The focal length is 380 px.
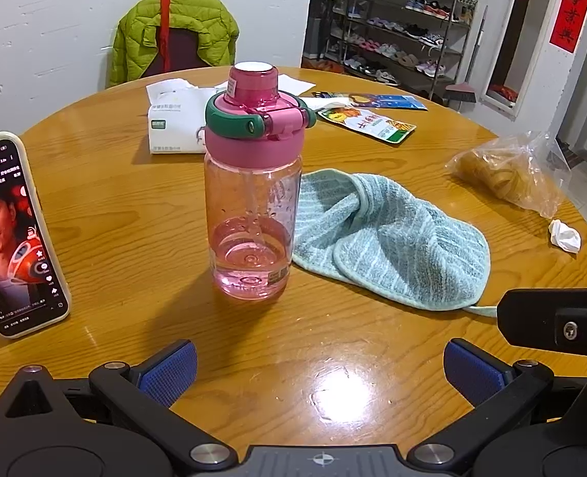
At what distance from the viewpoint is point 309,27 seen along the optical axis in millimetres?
3708

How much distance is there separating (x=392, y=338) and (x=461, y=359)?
20.2 cm

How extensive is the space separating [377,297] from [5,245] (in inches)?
13.00

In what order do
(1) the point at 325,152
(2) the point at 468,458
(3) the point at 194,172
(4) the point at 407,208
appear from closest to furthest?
(2) the point at 468,458 < (4) the point at 407,208 < (3) the point at 194,172 < (1) the point at 325,152

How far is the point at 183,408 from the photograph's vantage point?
251mm

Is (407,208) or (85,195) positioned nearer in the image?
(407,208)

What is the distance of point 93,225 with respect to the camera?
1.288 feet

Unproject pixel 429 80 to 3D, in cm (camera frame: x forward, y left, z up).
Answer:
(284.1, -110.0, 132.5)

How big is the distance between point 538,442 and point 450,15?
317.7 cm

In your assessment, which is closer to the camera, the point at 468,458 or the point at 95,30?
the point at 468,458

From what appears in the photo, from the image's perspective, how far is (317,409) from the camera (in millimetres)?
261

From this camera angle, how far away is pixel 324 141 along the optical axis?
595mm

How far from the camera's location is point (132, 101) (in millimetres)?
679

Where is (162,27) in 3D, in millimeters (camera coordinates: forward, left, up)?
(1314, 542, 850)

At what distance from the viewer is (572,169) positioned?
104.47 inches

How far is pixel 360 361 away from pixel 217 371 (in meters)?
0.115

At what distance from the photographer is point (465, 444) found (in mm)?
60
